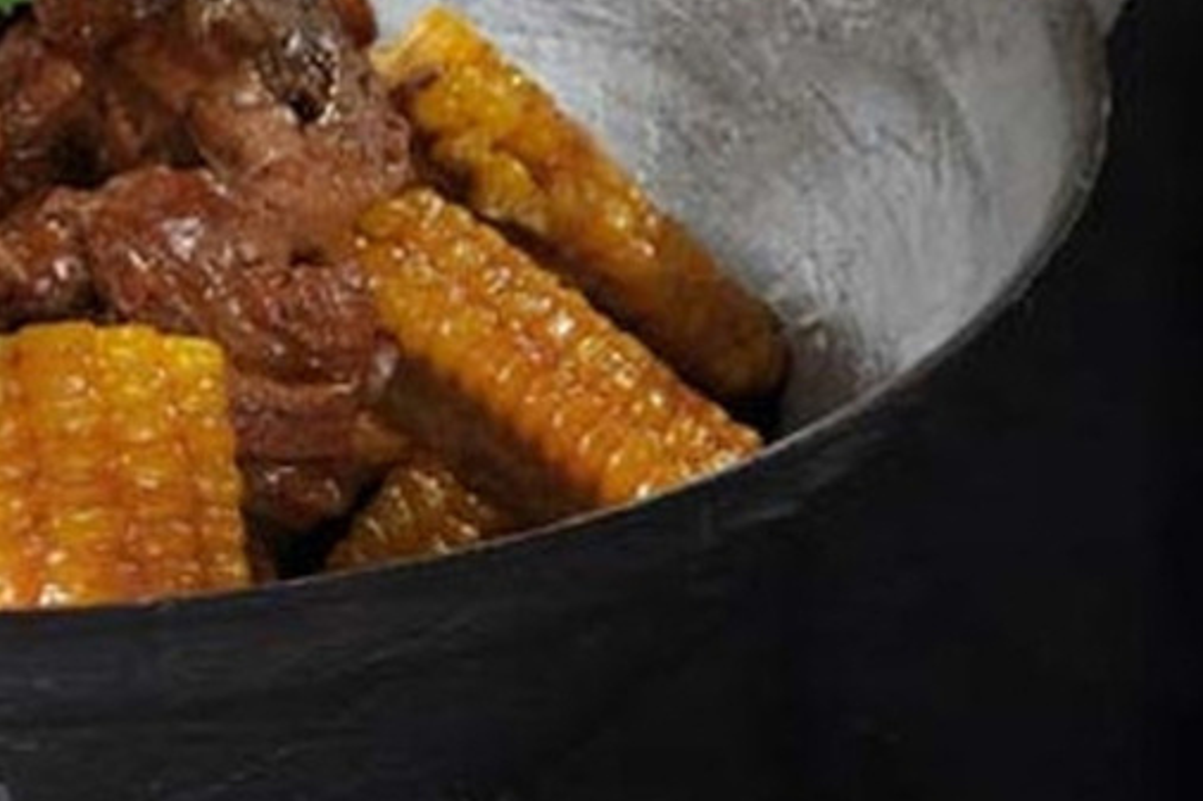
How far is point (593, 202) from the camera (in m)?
1.037
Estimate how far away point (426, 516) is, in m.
1.008
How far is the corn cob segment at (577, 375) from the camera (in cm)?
100.7
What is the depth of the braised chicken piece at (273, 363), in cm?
98.6
